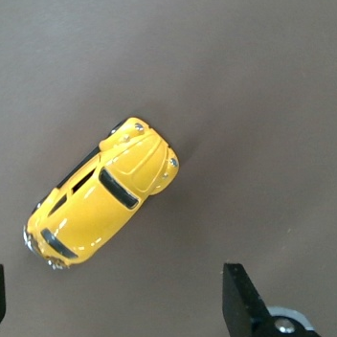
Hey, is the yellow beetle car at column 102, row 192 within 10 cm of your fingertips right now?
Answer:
Yes
